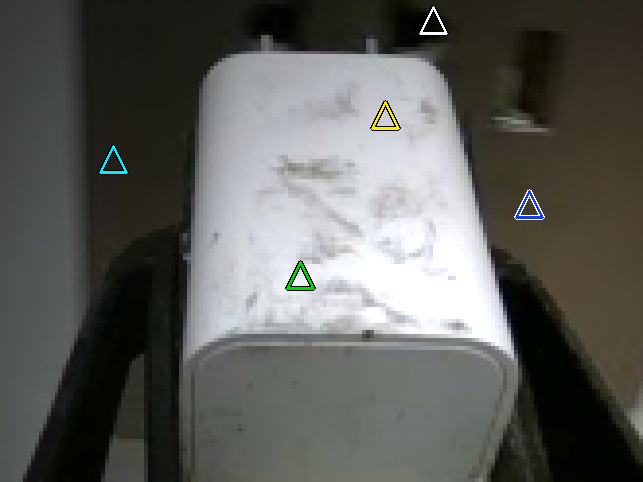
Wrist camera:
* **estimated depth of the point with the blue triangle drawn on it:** 161 millimeters
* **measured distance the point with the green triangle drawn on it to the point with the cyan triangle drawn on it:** 68 millimeters
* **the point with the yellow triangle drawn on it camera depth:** 115 millimeters
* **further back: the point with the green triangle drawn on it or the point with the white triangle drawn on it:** the point with the white triangle drawn on it
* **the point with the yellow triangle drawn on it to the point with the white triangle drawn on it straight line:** 39 millimeters
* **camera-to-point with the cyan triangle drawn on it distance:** 156 millimeters
